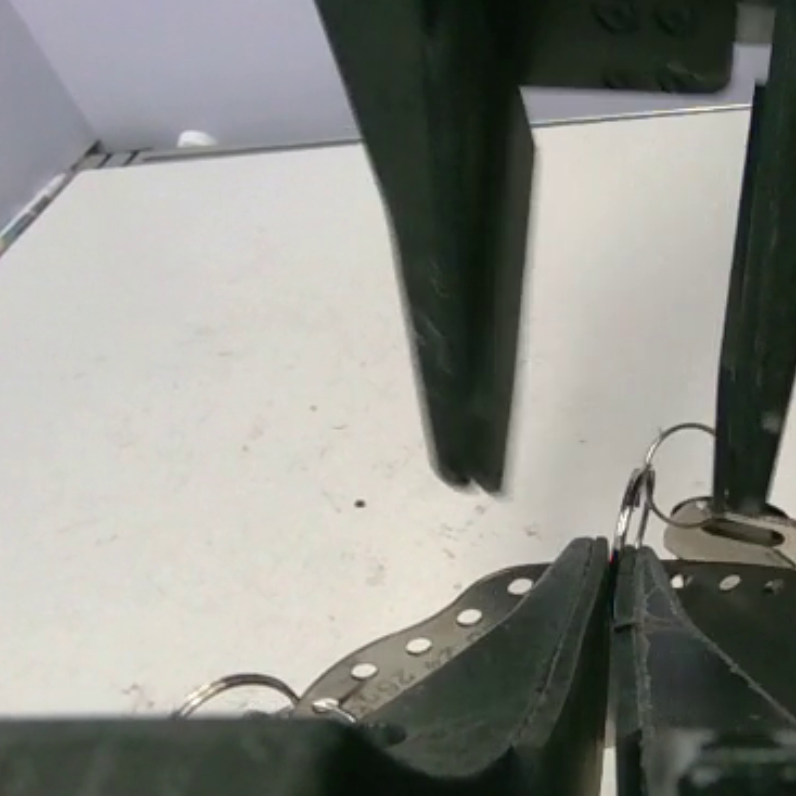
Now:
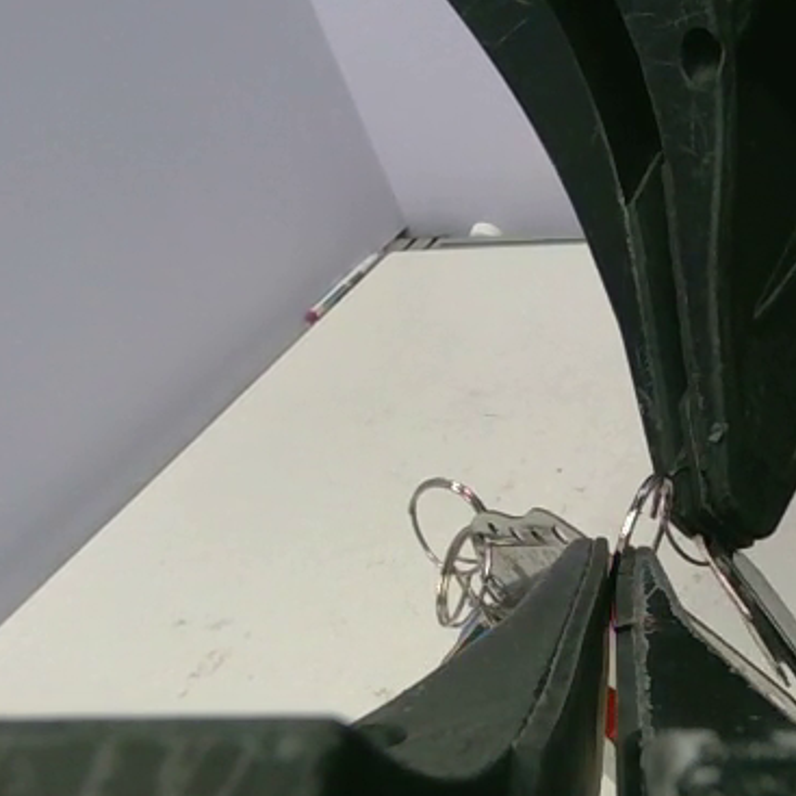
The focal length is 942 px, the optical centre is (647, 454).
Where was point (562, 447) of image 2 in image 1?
[314, 382]
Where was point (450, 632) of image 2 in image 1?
[206, 607]
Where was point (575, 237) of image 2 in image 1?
[307, 146]
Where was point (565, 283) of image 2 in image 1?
[297, 195]
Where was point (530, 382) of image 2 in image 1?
[268, 312]
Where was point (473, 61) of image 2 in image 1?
out of view
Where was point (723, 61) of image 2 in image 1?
moved
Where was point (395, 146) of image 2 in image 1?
[67, 43]
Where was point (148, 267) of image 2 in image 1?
out of view
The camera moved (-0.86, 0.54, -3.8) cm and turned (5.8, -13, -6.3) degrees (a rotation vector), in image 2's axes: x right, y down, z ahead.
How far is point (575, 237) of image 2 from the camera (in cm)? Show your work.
Match in image 1: (307, 146)
Lens distortion: small
With the camera's turn undone = (307, 146) rotated by (-5.8, 13, 6.3) degrees = (567, 240)
Shift in x = 567 − 575 = -8 px, too small to triangulate
Estimated depth ≈ 94.9 cm
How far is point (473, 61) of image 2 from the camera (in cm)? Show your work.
Match in image 1: out of view, so can't triangulate
Estimated depth ≈ 89.6 cm
